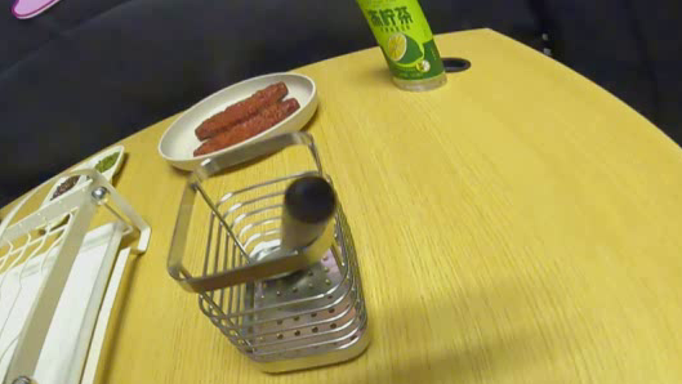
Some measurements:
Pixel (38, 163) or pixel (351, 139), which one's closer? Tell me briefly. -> Of pixel (351, 139) and pixel (38, 163), nearest the camera position is pixel (351, 139).
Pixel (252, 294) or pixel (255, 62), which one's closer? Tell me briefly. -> Of pixel (255, 62) and pixel (252, 294), nearest the camera position is pixel (252, 294).
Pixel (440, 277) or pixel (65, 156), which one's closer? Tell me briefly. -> Of pixel (65, 156) and pixel (440, 277), nearest the camera position is pixel (440, 277).
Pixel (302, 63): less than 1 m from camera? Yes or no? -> yes
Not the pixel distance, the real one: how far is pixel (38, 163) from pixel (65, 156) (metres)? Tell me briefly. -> Between pixel (38, 163) and pixel (65, 156), the distance is 0.061 m.
